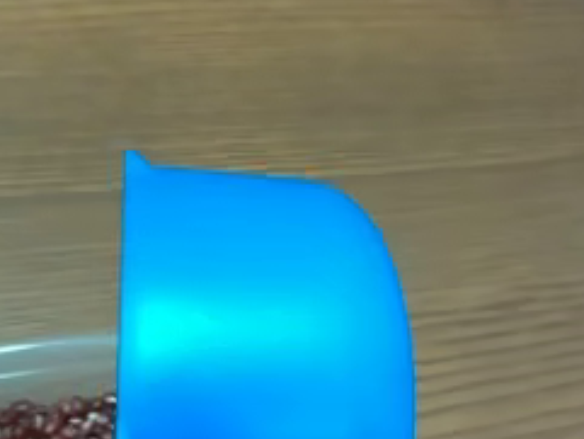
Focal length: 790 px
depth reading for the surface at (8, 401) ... 27.9 centimeters
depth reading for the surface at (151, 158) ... 42.4 centimeters
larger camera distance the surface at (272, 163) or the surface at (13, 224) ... the surface at (272, 163)
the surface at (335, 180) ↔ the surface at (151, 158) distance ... 10.5 centimeters
